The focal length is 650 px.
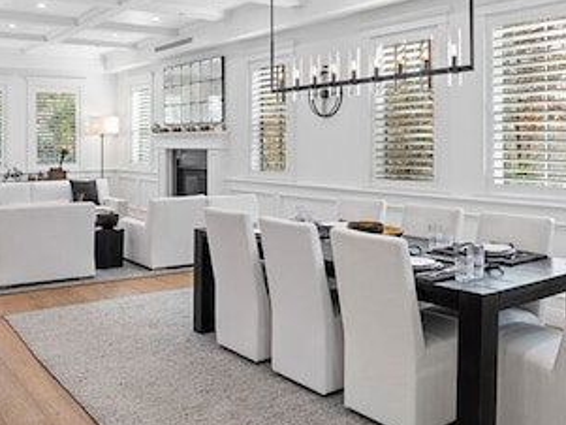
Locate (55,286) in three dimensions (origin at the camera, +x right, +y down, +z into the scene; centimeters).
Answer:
(-207, 66, 590)

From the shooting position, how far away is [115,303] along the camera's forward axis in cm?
530

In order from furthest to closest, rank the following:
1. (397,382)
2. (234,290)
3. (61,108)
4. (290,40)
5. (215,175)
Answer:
(61,108) > (215,175) > (290,40) > (234,290) > (397,382)

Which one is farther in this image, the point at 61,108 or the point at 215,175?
the point at 61,108

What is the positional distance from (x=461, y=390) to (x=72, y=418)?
6.03 feet

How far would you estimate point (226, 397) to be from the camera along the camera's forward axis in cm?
344

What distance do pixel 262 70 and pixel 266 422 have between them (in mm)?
5134

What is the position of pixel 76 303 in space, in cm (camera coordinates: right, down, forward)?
(-169, 73, 532)

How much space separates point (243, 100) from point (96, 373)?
475 cm

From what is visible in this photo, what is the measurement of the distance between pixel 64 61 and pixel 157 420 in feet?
29.3

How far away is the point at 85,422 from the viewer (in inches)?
125

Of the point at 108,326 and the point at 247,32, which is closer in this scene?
the point at 108,326

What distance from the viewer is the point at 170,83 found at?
9435mm

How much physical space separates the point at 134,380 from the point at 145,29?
5.99m

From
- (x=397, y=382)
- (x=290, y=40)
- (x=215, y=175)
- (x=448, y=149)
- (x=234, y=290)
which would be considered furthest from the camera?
(x=215, y=175)

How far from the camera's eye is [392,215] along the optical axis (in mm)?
6030

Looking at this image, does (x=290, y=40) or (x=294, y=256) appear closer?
(x=294, y=256)

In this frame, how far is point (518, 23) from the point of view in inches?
190

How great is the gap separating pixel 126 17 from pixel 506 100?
16.8 feet

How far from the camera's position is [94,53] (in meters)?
10.8

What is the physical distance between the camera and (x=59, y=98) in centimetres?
1080

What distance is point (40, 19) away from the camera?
7701 mm

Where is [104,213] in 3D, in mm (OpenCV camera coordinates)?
(-1954, -1, 7029)
